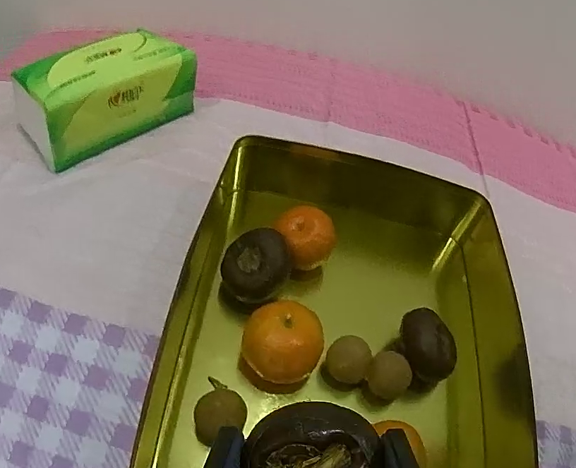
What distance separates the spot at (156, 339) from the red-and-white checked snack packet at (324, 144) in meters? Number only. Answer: No red-and-white checked snack packet in this image.
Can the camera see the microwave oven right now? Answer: No.
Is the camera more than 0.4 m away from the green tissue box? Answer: No.
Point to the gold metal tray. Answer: (495, 301)
